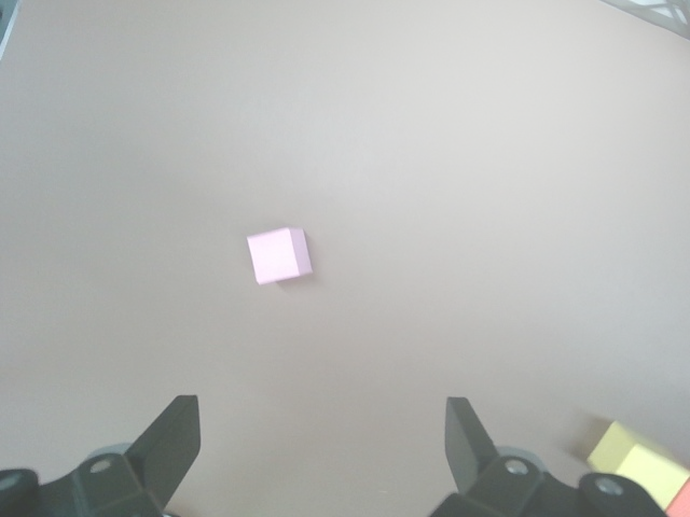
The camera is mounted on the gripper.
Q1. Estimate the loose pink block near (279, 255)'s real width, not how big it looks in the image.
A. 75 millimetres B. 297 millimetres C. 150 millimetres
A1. A.

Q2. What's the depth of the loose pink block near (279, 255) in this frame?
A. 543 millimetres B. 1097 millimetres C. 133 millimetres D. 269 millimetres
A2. A.

